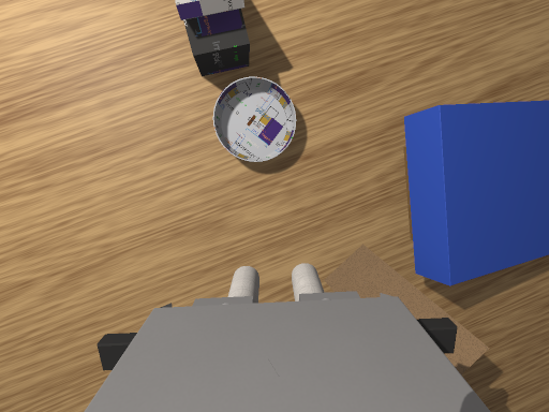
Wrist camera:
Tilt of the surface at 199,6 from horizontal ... 51 deg
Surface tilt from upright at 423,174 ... 12 deg
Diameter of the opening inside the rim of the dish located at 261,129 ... 0.08 metres
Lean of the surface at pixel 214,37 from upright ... 90 deg
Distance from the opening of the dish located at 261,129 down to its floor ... 0.02 metres
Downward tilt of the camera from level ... 82 deg
